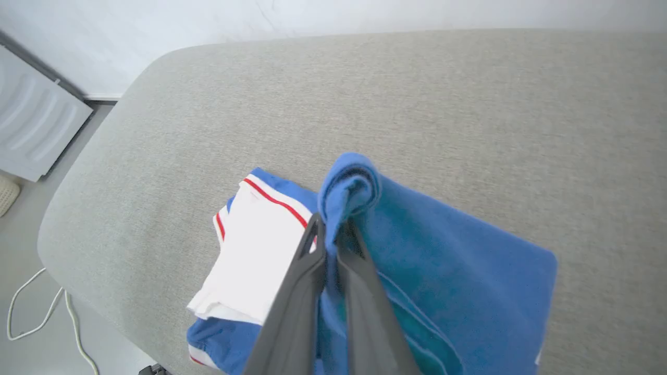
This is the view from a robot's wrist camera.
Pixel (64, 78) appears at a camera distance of 1.35 m.
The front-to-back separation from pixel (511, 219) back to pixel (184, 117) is 0.19 m.
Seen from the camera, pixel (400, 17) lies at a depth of 0.47 m.
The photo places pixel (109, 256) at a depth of 0.32 m.
